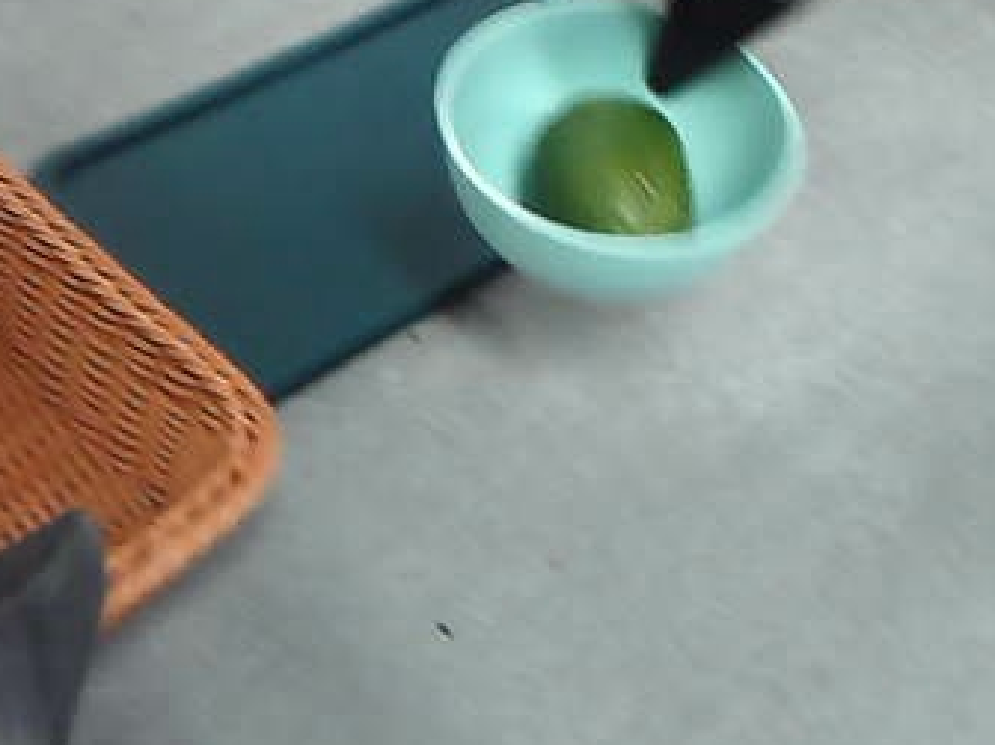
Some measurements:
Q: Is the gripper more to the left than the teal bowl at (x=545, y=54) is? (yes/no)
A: no
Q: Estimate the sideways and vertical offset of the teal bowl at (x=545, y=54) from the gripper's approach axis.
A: left: 0.011 m / down: 0.052 m
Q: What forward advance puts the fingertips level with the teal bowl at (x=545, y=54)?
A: approx. 0.403 m
